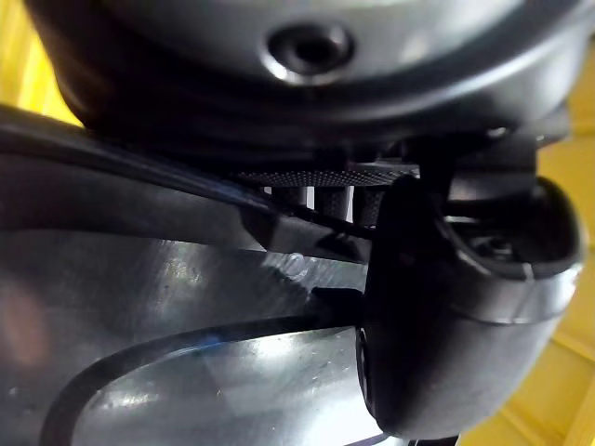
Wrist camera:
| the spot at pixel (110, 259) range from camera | 7 cm |
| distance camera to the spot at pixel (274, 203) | 7 cm |
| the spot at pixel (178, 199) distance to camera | 6 cm |
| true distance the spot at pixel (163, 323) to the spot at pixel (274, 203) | 4 cm |
